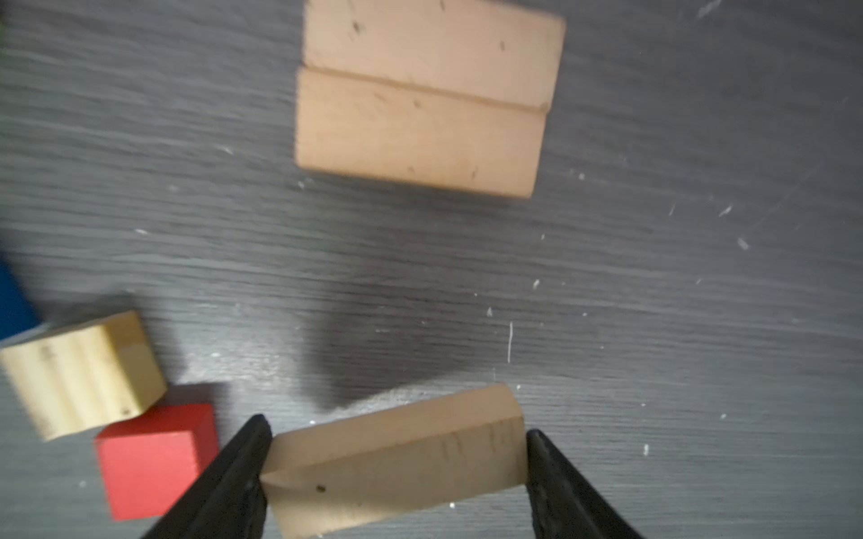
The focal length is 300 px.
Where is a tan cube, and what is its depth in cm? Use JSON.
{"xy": [85, 375], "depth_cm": 9.0}
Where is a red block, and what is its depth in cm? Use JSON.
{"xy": [157, 450], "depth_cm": 9.8}
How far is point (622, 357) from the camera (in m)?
0.13
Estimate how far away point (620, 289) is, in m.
0.12
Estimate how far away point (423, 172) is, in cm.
8.9
